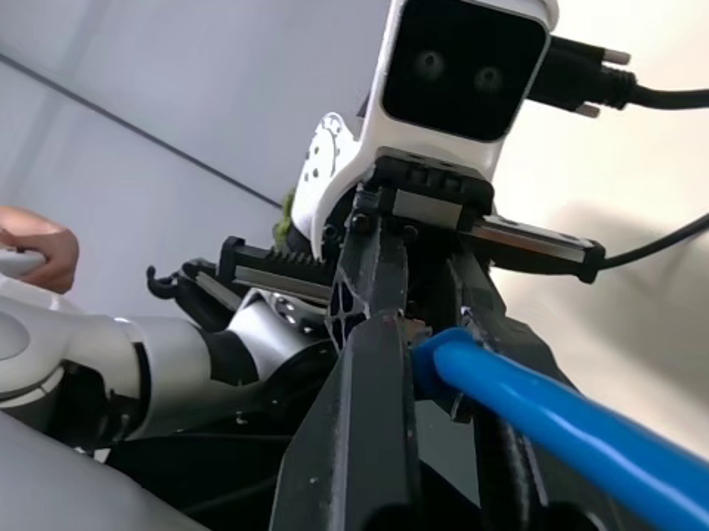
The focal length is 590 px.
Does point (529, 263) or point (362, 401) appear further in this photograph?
point (529, 263)

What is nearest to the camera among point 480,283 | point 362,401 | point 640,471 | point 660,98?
point 640,471

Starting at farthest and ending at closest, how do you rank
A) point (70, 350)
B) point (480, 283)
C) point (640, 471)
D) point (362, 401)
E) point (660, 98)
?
point (70, 350) → point (660, 98) → point (480, 283) → point (362, 401) → point (640, 471)

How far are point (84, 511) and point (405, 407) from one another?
20.1 centimetres

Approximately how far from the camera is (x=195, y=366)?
12.27 inches

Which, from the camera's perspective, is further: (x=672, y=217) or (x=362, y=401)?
(x=672, y=217)

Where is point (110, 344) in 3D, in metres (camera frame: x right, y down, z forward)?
(-0.121, 0.039, 0.292)

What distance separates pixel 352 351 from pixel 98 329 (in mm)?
254

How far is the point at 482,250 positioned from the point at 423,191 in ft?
0.08

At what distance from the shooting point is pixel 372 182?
0.15 m

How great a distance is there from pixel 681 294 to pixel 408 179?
16.5 centimetres

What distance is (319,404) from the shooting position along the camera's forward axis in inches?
2.87

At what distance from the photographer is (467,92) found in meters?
0.15

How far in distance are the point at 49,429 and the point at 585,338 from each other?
0.26 metres

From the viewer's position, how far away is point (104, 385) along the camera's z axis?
0.28m

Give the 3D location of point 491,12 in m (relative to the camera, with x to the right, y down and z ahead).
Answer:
(0.033, -0.060, 0.138)

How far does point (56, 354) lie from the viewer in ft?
0.90

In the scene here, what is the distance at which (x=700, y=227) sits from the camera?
249mm

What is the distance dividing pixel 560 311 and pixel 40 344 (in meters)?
0.26

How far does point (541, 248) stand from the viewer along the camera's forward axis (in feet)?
0.52

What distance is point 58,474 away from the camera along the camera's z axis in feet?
0.74

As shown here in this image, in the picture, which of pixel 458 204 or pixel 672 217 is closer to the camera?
pixel 458 204

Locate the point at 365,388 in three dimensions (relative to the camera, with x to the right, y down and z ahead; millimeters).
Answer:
(1, 15, 69)
